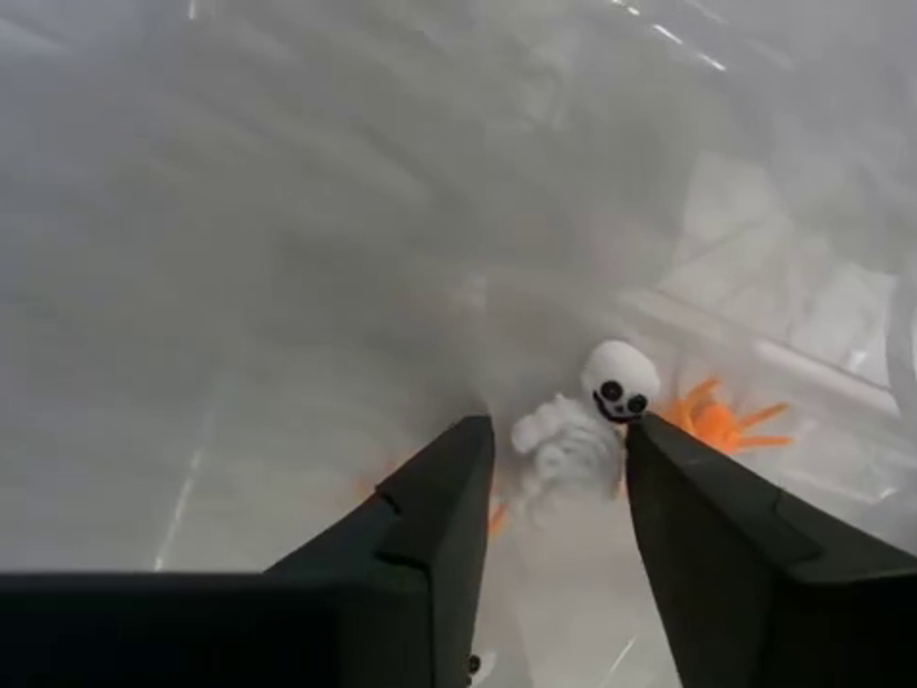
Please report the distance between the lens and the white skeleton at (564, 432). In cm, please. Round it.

11cm

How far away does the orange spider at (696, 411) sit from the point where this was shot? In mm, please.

114mm

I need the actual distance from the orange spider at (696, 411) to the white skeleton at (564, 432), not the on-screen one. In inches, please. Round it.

1in

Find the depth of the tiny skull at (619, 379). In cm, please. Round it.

10cm

